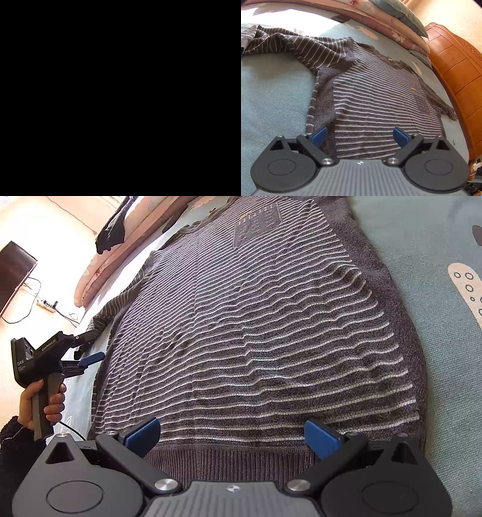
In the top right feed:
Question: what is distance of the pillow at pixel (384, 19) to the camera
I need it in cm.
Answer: 67.1

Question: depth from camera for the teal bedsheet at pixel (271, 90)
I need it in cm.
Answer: 14.6

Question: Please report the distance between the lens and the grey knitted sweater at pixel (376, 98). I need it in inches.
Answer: 10.7

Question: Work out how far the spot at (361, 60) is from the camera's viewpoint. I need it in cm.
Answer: 31.4

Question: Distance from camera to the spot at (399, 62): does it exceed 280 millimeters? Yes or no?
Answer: Yes

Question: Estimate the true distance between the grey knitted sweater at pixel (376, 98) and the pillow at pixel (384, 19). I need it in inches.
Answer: 29.4

